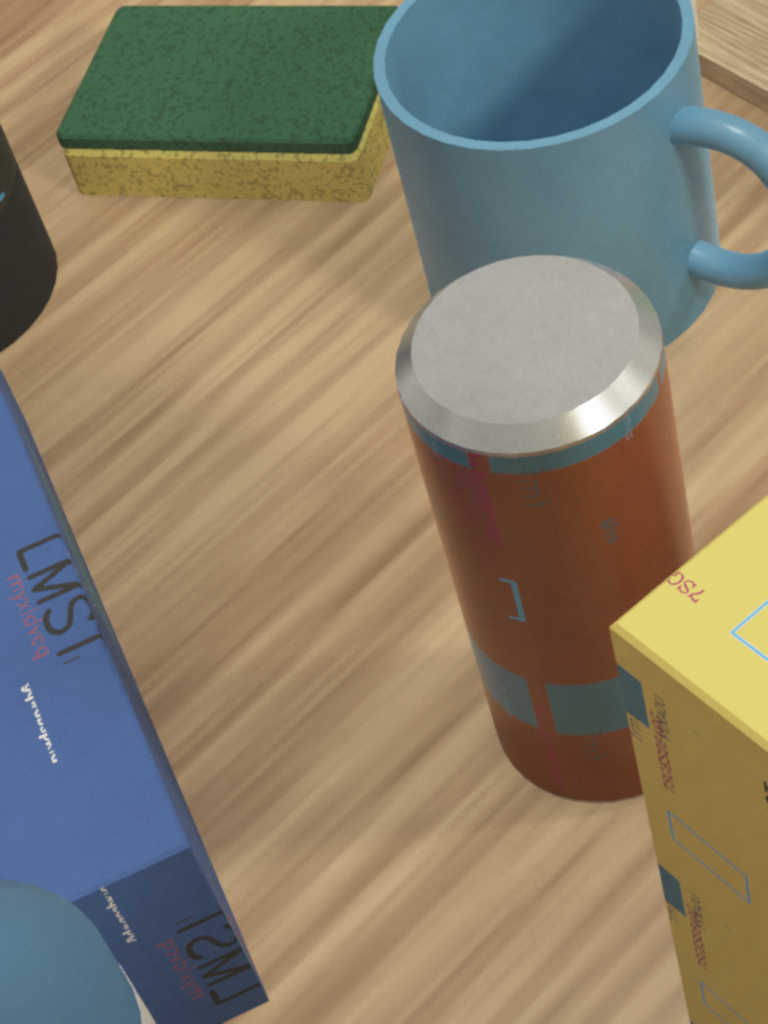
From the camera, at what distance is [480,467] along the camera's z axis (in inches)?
16.49

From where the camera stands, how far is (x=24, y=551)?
0.50 metres

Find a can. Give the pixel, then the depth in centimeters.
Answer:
(549, 496), 42.2 centimeters

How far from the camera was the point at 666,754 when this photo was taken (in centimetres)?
29.1

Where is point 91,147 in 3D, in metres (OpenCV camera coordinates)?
(-0.090, -0.112, 0.670)

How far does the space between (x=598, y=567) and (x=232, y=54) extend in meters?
0.30

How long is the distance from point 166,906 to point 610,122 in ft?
0.72

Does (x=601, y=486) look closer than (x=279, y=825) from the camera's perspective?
Yes

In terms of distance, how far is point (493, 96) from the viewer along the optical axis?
62.1 cm

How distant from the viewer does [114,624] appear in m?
0.58

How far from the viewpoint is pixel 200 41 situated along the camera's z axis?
685 millimetres

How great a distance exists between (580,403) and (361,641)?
160 millimetres

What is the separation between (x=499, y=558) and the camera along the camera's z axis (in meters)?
0.44

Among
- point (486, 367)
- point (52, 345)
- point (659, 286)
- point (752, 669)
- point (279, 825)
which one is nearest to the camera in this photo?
point (752, 669)

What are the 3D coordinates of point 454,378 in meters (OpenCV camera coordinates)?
(0.014, -0.026, 0.423)

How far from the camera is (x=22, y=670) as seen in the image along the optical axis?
0.48 meters

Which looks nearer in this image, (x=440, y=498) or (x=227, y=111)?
(x=440, y=498)

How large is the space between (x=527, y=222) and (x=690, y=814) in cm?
28.2
